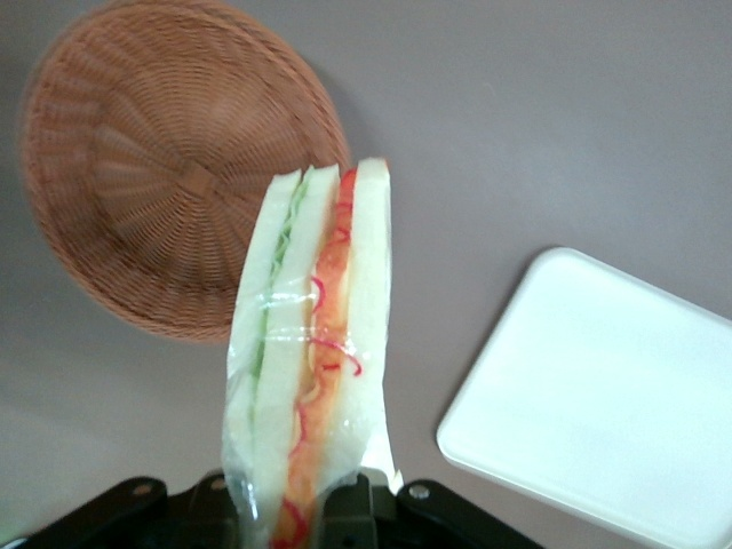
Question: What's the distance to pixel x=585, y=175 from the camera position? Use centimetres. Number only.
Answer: 41.7

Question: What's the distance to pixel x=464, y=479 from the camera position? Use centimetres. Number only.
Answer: 52.1

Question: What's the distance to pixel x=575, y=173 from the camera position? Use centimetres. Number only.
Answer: 41.6

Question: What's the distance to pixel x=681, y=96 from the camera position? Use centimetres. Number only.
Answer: 39.3

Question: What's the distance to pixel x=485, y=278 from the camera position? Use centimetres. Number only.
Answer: 45.0

